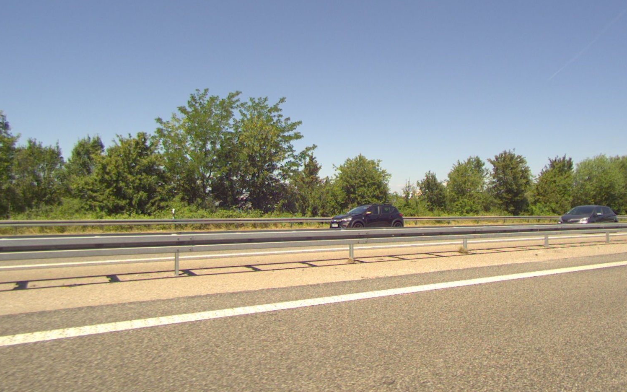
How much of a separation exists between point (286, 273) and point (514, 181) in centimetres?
4626

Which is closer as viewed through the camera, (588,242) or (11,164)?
(588,242)

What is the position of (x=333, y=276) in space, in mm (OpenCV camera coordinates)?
(355, 1390, 7446)

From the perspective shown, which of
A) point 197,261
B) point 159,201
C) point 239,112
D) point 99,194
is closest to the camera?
point 197,261

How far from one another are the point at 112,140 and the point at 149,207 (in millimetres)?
5140

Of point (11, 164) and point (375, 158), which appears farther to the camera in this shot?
point (375, 158)

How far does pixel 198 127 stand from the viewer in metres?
29.0

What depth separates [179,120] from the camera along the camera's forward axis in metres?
29.3

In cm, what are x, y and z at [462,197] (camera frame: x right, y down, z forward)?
(1626, 16, 4523)

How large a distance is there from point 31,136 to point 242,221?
1671 cm

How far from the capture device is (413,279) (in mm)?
7300

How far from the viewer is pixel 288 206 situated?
112ft

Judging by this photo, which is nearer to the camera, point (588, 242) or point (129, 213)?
point (588, 242)

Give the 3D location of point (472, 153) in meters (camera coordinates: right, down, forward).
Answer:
(21.16, -5.45, 55.48)

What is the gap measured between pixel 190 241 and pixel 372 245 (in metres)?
6.71

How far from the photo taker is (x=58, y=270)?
7648 millimetres

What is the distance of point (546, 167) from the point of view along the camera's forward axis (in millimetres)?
54800

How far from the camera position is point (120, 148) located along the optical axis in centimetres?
2743

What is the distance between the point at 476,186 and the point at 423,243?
3957 cm

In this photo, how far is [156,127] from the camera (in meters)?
29.0

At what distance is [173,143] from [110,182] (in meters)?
8.42

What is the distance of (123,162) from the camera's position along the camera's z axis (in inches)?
1105

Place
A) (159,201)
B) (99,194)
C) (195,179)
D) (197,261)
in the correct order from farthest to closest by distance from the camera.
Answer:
(195,179)
(159,201)
(99,194)
(197,261)
